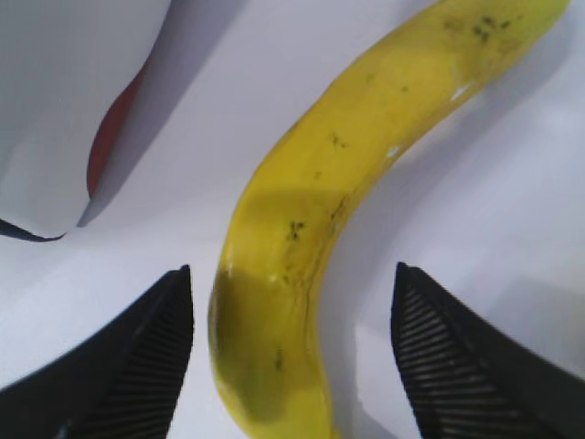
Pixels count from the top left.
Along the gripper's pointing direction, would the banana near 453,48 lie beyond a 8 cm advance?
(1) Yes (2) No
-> 2
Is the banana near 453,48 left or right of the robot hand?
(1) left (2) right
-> 2
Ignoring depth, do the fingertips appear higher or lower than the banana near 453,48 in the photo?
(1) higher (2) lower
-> 2
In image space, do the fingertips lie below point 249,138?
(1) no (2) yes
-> 2
